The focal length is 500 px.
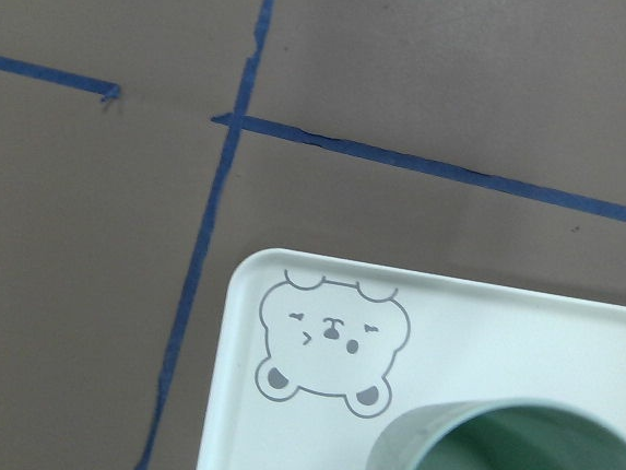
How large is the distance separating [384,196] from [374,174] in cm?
1.6

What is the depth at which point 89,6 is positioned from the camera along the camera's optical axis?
365 mm

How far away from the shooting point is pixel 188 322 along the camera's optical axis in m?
0.353

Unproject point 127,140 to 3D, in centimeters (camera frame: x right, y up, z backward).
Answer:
(-13.2, 6.7, -36.0)

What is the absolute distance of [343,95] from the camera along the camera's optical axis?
34.8 cm

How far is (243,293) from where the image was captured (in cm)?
34.5

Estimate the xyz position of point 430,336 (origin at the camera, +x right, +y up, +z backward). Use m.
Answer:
(0.079, -0.068, -0.338)

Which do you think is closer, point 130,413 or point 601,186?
point 601,186

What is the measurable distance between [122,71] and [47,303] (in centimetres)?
17.4

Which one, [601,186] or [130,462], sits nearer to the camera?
[601,186]

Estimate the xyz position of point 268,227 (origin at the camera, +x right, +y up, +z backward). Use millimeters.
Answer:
(-31, 5, -350)

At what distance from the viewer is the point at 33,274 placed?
0.364 m

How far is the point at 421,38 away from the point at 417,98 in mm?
42

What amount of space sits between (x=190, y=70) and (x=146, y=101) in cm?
3.8

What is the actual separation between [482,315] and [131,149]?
0.268 m

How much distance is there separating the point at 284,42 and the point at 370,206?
12.9 centimetres

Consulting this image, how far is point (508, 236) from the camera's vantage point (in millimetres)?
336

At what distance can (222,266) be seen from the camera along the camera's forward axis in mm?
352

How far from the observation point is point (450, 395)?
33.6cm

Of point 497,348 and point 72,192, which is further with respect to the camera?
point 72,192

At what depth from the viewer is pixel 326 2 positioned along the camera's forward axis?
1.149 feet
